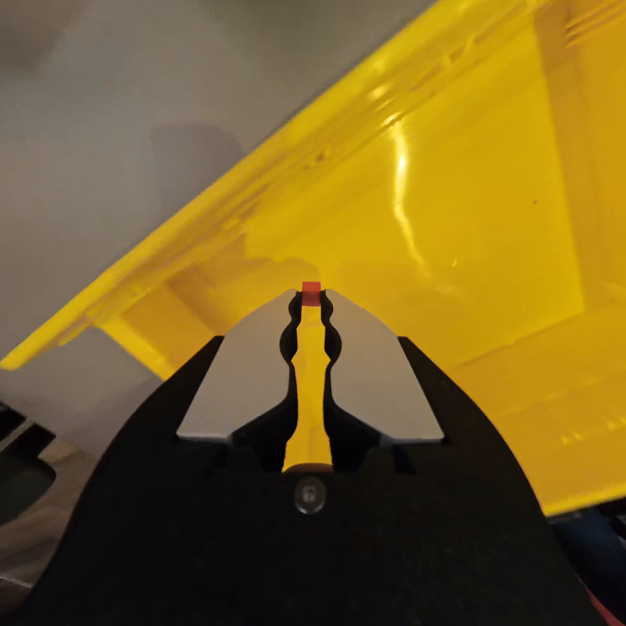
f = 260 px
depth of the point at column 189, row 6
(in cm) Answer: Roughly 12.4 cm.
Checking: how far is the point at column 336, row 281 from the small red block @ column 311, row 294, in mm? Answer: About 55 mm, straight-line.
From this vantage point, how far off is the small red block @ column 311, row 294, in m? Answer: Estimated at 0.138 m.
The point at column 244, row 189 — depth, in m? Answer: I'd say 0.079 m.
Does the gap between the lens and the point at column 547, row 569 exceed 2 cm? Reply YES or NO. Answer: YES
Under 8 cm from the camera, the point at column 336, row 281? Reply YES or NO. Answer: NO
